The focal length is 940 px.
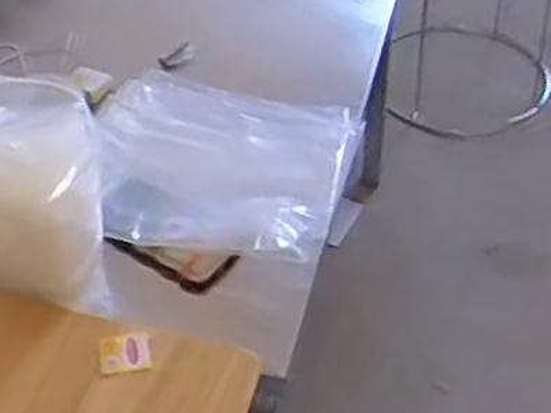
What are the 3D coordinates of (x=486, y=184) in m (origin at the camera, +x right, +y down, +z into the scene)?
(0.374, -0.040, 1.708)

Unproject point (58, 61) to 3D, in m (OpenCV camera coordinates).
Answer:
(-0.303, -0.202, 1.295)

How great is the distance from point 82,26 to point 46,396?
86.5cm

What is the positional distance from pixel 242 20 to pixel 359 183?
385 mm

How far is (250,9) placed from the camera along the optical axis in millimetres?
1502

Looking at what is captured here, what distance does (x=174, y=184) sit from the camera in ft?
3.416

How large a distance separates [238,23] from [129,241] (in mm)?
649

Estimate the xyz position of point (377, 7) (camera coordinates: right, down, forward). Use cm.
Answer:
(15.4, -30.0, 142.0)

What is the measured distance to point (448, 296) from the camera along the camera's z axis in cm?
159.8

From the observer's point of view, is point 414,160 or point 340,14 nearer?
point 340,14

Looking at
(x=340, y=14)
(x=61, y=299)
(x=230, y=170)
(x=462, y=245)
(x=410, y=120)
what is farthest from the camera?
(x=410, y=120)

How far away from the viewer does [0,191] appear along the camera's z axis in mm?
811

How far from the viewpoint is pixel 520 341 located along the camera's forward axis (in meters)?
1.562

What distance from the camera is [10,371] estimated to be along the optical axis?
842 millimetres

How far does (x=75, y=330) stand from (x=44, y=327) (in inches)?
1.17

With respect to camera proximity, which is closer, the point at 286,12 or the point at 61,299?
the point at 61,299

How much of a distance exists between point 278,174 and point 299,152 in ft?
0.147

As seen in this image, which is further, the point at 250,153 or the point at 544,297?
the point at 544,297

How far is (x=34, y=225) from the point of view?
0.846m

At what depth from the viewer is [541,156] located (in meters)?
1.734

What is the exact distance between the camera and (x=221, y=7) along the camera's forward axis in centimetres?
151.0

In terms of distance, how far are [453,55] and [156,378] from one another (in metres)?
1.320

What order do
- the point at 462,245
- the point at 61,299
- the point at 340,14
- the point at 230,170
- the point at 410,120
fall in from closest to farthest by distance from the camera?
the point at 61,299 → the point at 230,170 → the point at 340,14 → the point at 462,245 → the point at 410,120
